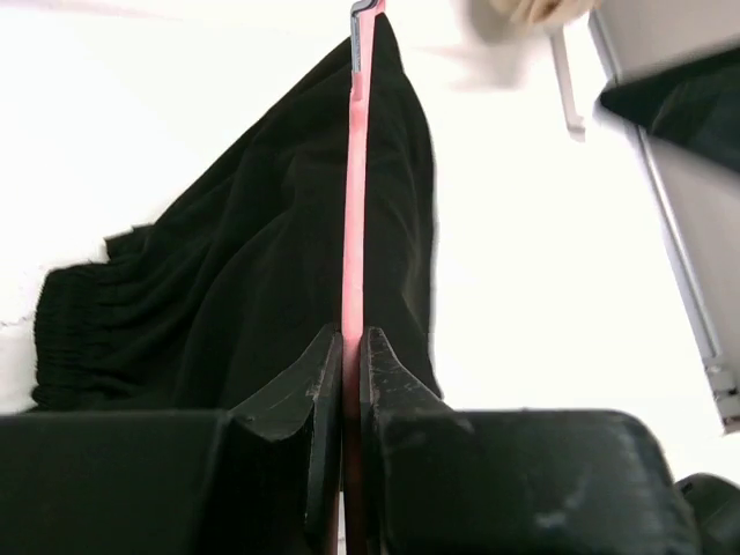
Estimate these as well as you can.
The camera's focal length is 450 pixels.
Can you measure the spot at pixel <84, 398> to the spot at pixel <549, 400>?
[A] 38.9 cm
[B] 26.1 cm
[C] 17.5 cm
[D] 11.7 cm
A
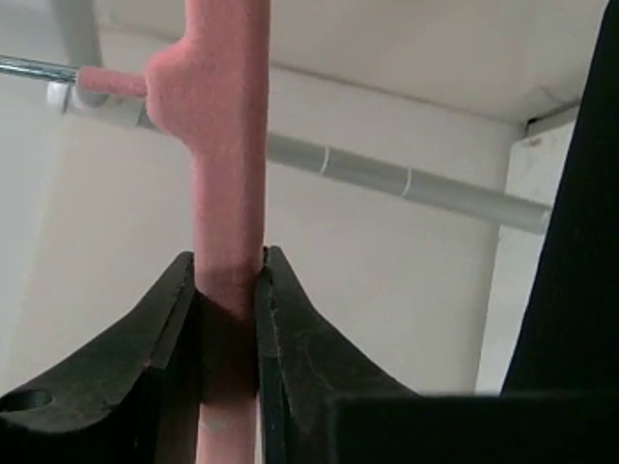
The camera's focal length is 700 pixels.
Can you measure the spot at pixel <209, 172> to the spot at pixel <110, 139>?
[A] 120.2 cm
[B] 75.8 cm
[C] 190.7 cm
B
